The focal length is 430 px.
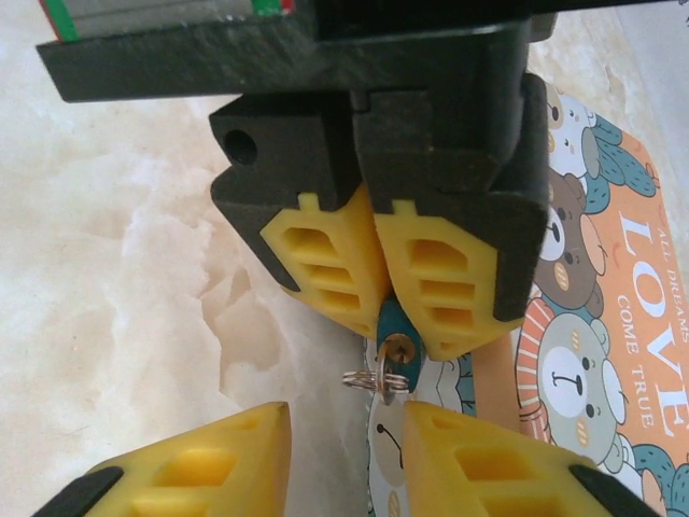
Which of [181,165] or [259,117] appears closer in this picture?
[259,117]

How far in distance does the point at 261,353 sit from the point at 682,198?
420mm

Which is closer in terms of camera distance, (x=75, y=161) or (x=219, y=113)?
(x=219, y=113)

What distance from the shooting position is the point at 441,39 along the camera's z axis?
44mm

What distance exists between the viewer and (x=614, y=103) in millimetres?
365

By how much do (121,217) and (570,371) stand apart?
6.19 inches

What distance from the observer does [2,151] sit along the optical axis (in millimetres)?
135

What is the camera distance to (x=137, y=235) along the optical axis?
0.149m

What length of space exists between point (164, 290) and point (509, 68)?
135 millimetres

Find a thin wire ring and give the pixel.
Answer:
[368, 379]

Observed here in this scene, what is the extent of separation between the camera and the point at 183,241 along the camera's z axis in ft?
0.513

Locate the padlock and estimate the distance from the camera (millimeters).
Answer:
[390, 323], 99 millimeters

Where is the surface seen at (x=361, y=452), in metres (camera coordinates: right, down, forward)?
(0.007, 0.076, 0.170)

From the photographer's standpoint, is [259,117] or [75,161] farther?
[75,161]

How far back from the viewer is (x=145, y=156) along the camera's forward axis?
157mm

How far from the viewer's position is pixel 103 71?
62 millimetres

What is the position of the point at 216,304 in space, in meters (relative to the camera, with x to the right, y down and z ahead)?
(-0.047, 0.015, 0.157)

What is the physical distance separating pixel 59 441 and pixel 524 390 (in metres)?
0.136

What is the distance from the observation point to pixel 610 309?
15.2 cm
